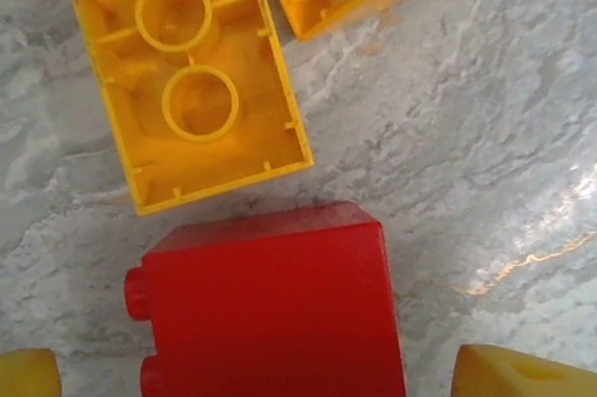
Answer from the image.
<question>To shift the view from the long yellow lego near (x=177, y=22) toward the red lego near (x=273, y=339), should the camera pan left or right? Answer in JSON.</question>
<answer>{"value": "right"}</answer>
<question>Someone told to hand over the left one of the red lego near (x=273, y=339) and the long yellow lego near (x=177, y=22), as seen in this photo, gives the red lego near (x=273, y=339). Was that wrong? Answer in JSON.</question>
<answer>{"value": "yes"}</answer>
